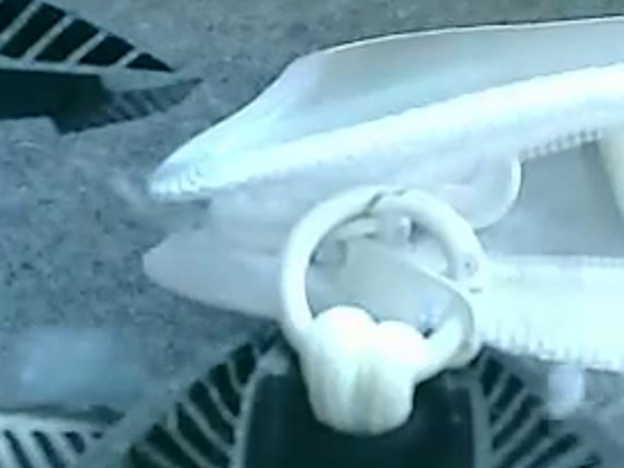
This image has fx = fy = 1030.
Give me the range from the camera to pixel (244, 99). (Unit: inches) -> 12.7 inches
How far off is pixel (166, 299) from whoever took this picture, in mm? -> 285 millimetres
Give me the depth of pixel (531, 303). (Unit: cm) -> 12.1 centimetres
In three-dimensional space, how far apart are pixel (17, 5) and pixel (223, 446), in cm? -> 5.3 centimetres
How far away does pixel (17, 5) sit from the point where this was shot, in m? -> 0.118 metres
